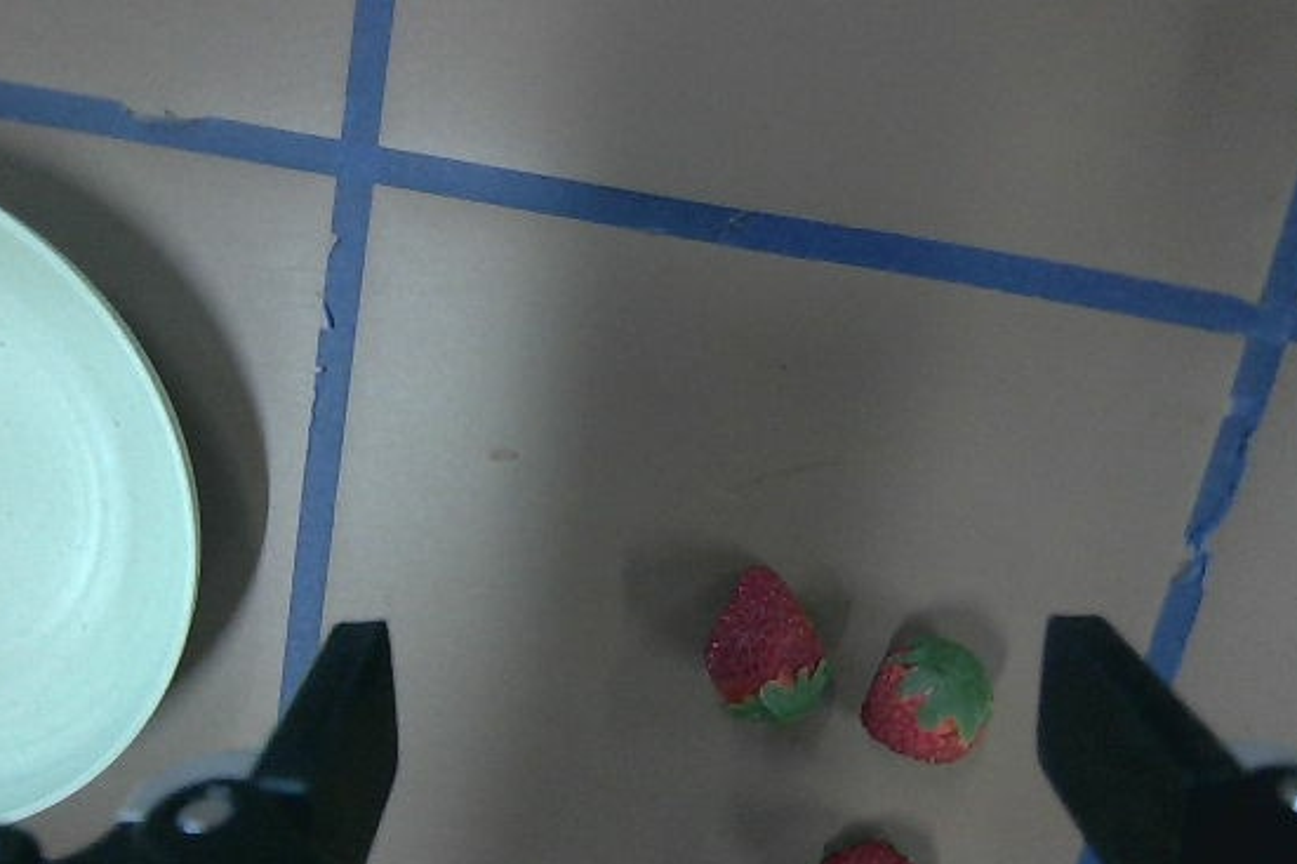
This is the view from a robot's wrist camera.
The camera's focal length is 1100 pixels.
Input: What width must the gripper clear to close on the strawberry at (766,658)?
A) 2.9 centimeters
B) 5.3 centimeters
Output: A) 2.9 centimeters
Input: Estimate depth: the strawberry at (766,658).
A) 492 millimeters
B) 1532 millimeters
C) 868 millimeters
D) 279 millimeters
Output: D) 279 millimeters
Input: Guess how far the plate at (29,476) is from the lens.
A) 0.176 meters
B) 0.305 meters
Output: B) 0.305 meters
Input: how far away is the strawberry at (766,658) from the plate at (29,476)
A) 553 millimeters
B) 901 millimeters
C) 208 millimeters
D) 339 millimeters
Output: C) 208 millimeters
